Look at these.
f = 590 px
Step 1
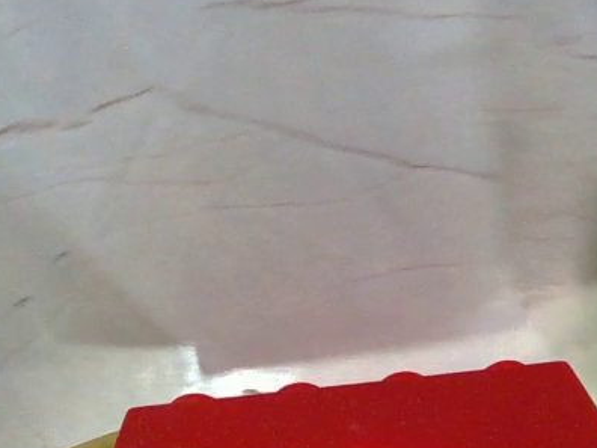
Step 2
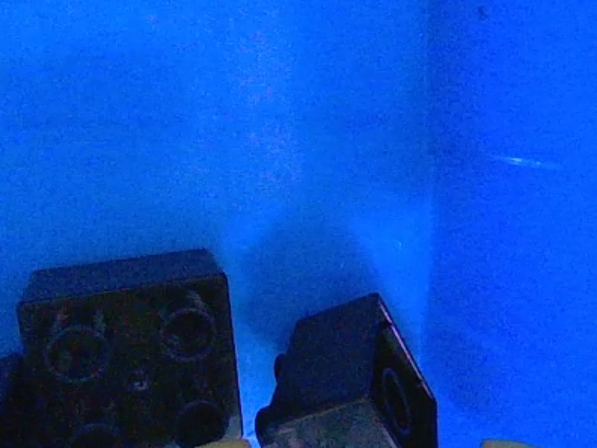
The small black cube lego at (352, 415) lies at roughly 9.4cm from the camera.
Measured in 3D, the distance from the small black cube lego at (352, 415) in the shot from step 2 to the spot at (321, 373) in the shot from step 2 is 1.1cm.
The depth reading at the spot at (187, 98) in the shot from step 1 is 9.8cm.
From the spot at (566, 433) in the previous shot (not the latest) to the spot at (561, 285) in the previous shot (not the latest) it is 4.8cm.
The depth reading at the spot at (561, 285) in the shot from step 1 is 11.1cm.
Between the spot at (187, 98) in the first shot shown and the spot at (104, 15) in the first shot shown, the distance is 1.7cm.
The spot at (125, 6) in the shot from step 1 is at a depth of 9.3cm.
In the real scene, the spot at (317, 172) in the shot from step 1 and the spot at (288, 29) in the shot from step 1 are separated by 2.4cm, point to point.
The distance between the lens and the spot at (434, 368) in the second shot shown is 12.9cm.
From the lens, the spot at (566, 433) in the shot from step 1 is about 6.9cm away.
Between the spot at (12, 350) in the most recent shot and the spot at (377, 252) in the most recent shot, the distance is 7.2cm.
